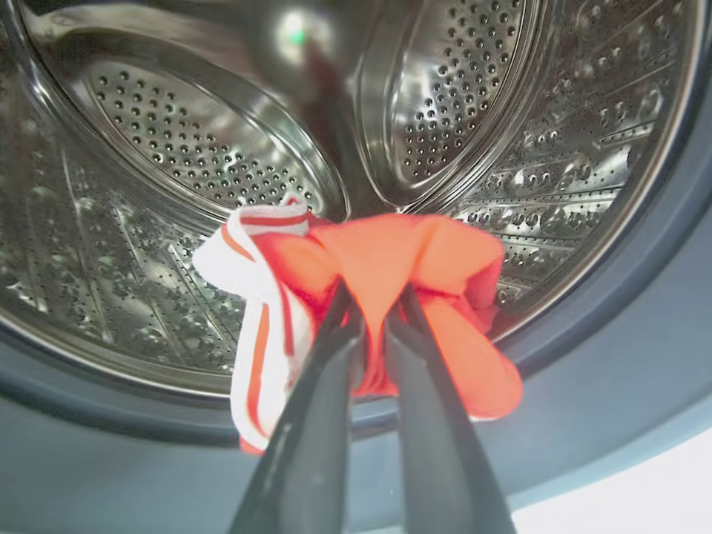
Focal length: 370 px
The image puts pixel (x=552, y=362) at a depth of 0.205 metres.
The image puts pixel (x=532, y=466) at a depth of 0.181 metres.
The image puts pixel (x=663, y=385) at a depth of 0.151 metres.
The image puts pixel (x=199, y=420) at a depth of 0.221 metres.
